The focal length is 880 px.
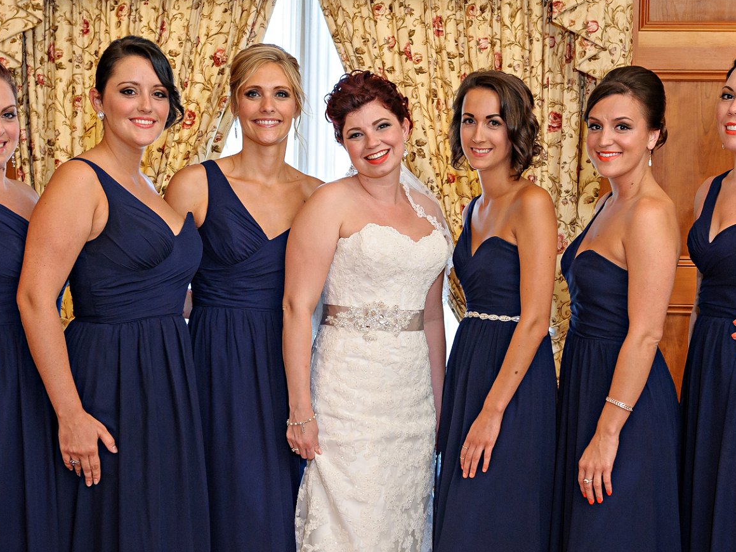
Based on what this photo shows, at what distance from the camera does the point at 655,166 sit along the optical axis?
3739 mm

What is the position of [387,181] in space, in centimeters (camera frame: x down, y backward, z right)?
(-28, -260, 6)

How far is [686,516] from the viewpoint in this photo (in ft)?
7.99

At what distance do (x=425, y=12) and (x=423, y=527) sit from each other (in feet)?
7.21

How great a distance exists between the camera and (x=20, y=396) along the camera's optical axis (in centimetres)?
233

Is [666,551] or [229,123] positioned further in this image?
[229,123]

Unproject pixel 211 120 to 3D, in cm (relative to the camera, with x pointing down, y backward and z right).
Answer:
(-67, -381, -68)

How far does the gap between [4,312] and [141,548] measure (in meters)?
0.74

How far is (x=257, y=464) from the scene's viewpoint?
2522mm

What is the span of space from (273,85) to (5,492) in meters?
1.37

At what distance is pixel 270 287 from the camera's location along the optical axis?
8.56 feet

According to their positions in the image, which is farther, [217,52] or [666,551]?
[217,52]

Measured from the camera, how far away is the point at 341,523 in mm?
2497

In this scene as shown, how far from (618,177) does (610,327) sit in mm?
418

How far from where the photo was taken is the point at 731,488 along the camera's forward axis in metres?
2.32

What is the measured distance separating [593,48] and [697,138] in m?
0.60

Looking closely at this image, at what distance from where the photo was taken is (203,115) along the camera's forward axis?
3.80 meters

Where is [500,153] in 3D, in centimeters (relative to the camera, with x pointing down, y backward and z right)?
(-35, -256, 38)

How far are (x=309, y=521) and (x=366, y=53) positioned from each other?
6.86 ft

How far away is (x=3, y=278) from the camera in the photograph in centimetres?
232

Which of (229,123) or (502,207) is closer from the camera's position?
(502,207)
